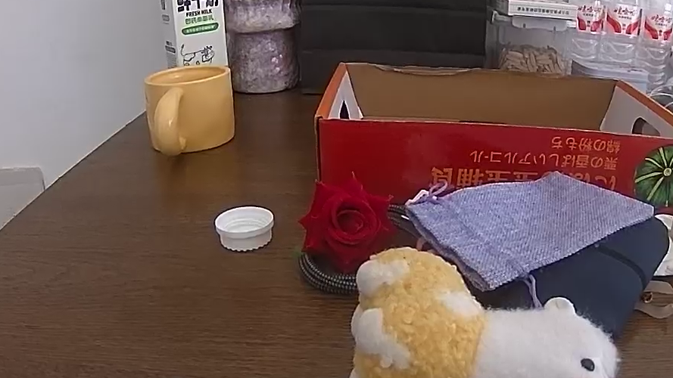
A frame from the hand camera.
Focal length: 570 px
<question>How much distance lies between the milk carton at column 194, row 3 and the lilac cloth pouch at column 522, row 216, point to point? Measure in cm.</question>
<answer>54.2 centimeters</answer>
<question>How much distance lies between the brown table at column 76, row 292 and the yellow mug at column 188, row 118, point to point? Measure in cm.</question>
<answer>26.2 centimeters</answer>
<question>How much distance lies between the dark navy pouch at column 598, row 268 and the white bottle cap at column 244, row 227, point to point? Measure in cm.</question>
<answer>23.2 centimeters</answer>
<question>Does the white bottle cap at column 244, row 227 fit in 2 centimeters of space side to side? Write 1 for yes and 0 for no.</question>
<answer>0</answer>
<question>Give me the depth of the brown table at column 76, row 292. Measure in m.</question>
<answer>0.338 meters</answer>
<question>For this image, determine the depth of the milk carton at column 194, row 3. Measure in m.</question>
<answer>0.664 meters</answer>
